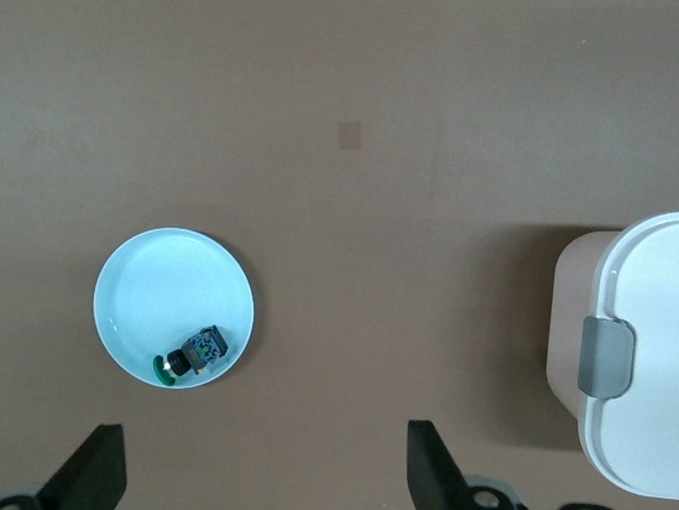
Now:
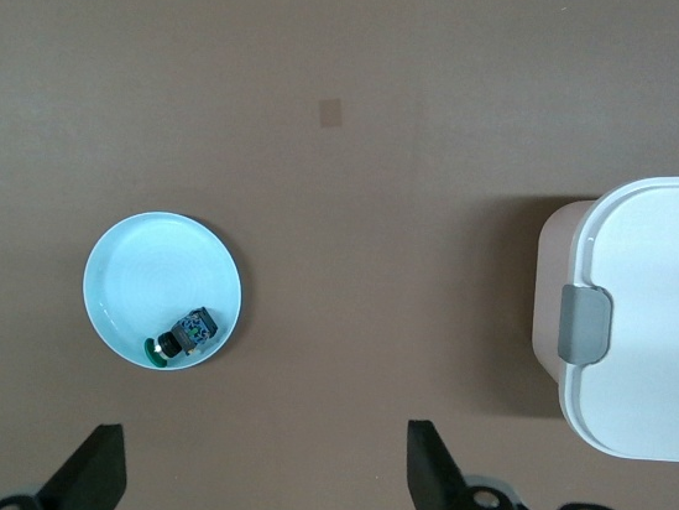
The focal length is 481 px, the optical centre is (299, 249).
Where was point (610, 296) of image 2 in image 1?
[633, 330]
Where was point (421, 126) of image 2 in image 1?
[439, 152]
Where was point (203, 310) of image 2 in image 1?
[214, 328]
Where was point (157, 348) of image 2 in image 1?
[166, 366]
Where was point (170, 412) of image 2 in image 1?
[175, 432]
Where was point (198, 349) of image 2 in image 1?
[208, 368]
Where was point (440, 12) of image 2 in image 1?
[462, 41]
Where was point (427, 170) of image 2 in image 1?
[444, 195]
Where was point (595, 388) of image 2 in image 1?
[617, 422]
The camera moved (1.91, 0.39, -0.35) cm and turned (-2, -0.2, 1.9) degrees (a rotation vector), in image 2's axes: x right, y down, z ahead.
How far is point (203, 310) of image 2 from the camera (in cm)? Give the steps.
In image 1: (214, 328)
Lens distortion: small
With the camera's turn undone = (214, 328) rotated by (2, 0.2, -1.9) degrees = (219, 314)
Shift in x = 219 - 203 = 16 px
Pixels from centre = 219 - 299 = -80 px
Depth = (focal length * move right - pixels from centre * move ahead) / shift = (481 * 1.91 - (-80) * (-0.35)) / 16 = (918.71 - 28) / 16 = 890.71 / 16 = 55.7 cm
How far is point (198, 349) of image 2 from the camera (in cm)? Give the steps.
In image 1: (208, 368)
Lens distortion: small
With the camera's turn undone = (208, 368) rotated by (2, 0.2, -1.9) degrees = (214, 353)
Shift in x = 214 - 198 = 16 px
Pixels from centre = 214 - 299 = -85 px
Depth = (focal length * move right - pixels from centre * move ahead) / shift = (481 * 1.91 - (-85) * (-0.35)) / 16 = (918.71 - 29.75) / 16 = 888.96 / 16 = 55.6 cm
